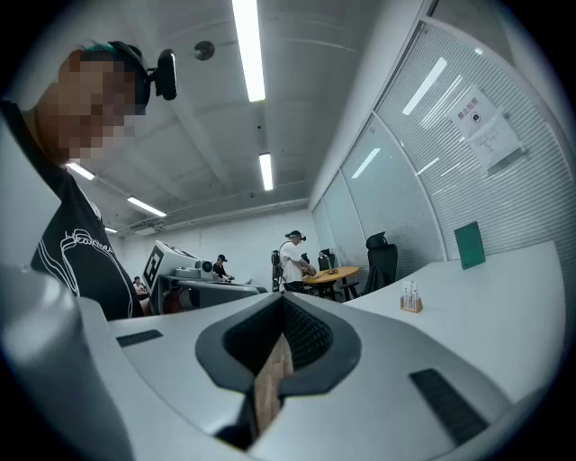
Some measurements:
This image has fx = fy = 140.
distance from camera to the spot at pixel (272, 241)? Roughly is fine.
about 433 centimetres
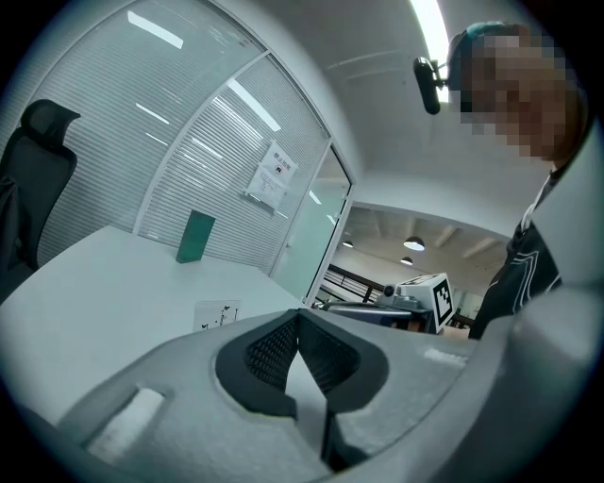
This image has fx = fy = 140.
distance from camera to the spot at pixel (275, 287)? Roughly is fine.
about 86 centimetres
